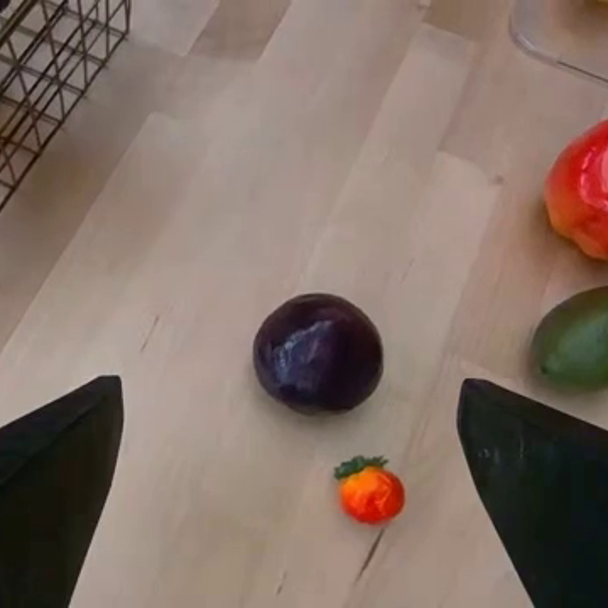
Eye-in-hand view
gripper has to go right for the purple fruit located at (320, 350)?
Yes
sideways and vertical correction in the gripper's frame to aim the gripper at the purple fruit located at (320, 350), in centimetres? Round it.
right by 4 and down by 6
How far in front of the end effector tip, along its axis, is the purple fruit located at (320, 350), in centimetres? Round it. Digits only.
16
